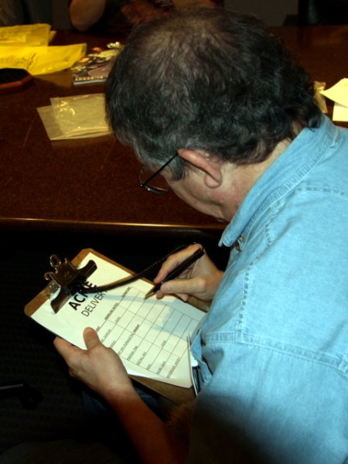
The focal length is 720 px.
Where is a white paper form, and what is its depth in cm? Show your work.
Position in the image: (129, 325)
Endpoints: (53, 295), (188, 349)
Apparent size = √((188 - 53)² + (349 - 295)²) = 145 px
True size ≈ 22.5 cm
Distance = focal length · true size / apparent size = 720 · 22.5 / 145 = 111.7 cm
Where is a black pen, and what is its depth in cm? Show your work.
Position in the image: (177, 271)
Endpoints: (144, 298), (203, 250)
Apparent size = √((203 - 144)² + (298 - 250)²) = 76 px
True size ≈ 12.7 cm
Distance = focal length · true size / apparent size = 720 · 12.7 / 76 = 120.3 cm
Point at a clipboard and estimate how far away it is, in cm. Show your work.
Position in the image: (148, 383)
Endpoints: (49, 284), (185, 401)
Apparent size = √((185 - 49)² + (401 - 284)²) = 179 px
True size ≈ 26.6 cm
Distance = focal length · true size / apparent size = 720 · 26.6 / 179 = 107.0 cm
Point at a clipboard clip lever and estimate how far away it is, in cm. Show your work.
Position in the image: (66, 279)
Endpoints: (51, 305), (90, 260)
Apparent size = √((90 - 51)² + (305 - 260)²) = 60 px
True size ≈ 9.5 cm
Distance = focal length · true size / apparent size = 720 · 9.5 / 60 = 114.0 cm
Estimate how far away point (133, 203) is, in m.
1.202
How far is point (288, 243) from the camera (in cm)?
83.8
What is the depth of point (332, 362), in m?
0.795
